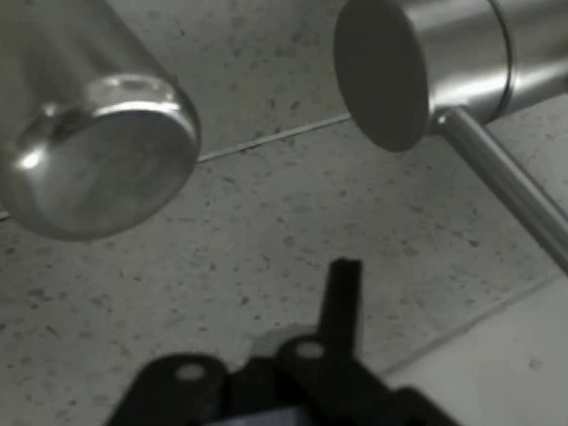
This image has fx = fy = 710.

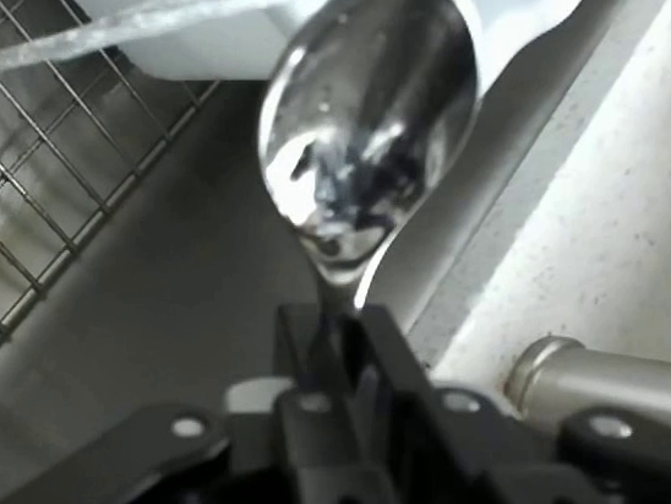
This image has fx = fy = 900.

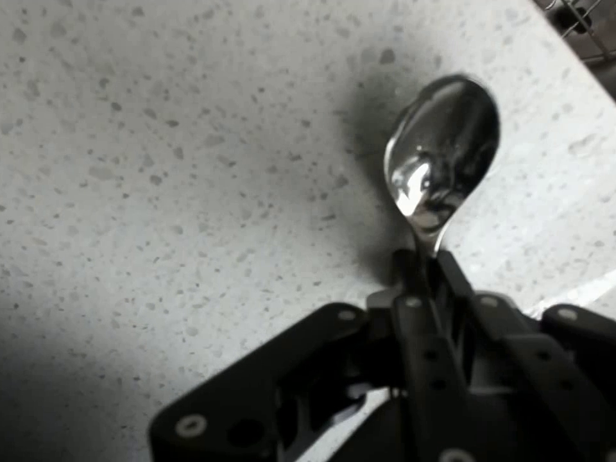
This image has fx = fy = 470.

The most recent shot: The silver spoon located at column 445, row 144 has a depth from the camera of 13.1 centimeters.
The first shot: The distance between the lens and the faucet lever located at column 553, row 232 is 16.1 centimeters.
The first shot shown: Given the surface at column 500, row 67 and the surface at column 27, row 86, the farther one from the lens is the surface at column 500, row 67.
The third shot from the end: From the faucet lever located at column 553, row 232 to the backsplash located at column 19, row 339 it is 13.7 centimeters.
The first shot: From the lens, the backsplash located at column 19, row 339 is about 19.5 centimeters away.
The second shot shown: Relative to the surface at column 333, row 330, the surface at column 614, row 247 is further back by 19.5 centimeters.
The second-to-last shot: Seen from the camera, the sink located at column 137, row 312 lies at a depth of 40.5 centimeters.
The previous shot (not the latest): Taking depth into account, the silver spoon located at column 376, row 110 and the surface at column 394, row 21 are 1.6 centimeters apart.
